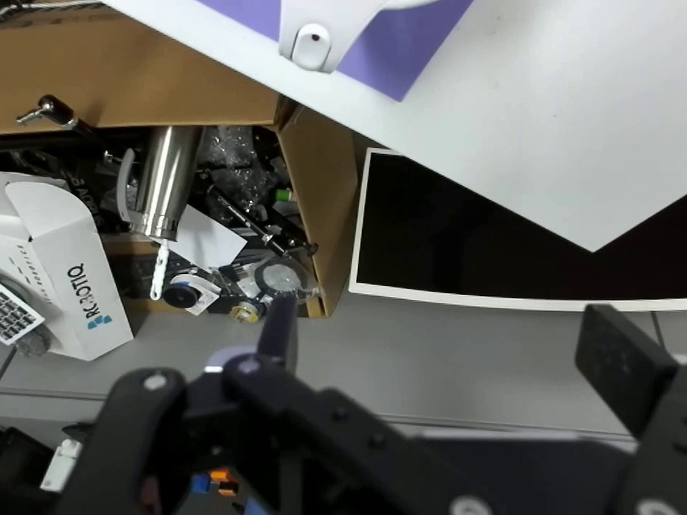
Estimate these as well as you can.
The point at (280, 395) has a depth from the camera of 0.104 m.
Along the camera's viewing axis, the button seen at (312, 46) is 0.254 m out.
A straight line from the metal cylinder seen at (170, 179) to the dark panel seen at (497, 249) would be 0.664 m long.
The front-to-back separation from the metal cylinder seen at (170, 179) back to the point at (663, 234) is 0.163 m.
The straight-line distance between the button seen at (312, 46) and the open cardboard box seen at (325, 208) is 0.809 m.
The range from the camera to the open cardboard box seen at (325, 208) is 1.063 m.
Measured from the camera, the point at (157, 174) is 0.893 m away.
The point at (663, 234) lies at a distance from the point at (157, 174) of about 0.980 m.
